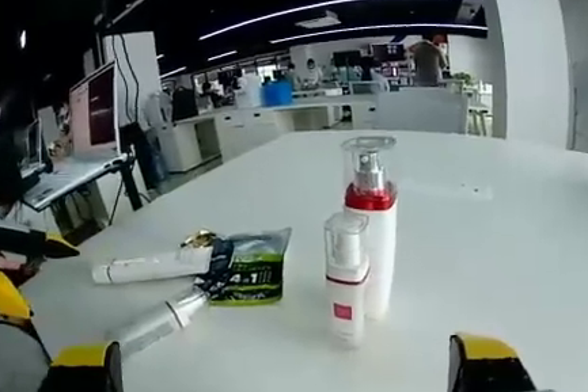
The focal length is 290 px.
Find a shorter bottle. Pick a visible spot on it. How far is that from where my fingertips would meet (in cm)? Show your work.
Where the fingertips would meet: at (308, 330), depth: about 12.8 cm
Shorter bottle: at (348, 266), depth: about 18.6 cm
Ahead = object depth - fingertip depth = 18.6 - 12.8 = 5.8 cm
Right of the fingertips: about 3.2 cm
Down from the fingertips: about -2.0 cm
Straight-line distance = sqrt(ahead^2 + right^2 + down^2) = sqrt(5.8^2 + 3.2^2 + (-2.0)^2) = 6.9 cm
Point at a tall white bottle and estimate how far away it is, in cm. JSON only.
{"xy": [372, 191], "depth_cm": 20.3}
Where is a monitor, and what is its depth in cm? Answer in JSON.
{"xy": [91, 96], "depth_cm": 59.7}
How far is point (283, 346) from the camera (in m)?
0.241
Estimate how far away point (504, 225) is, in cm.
34.2
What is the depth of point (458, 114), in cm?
97.4
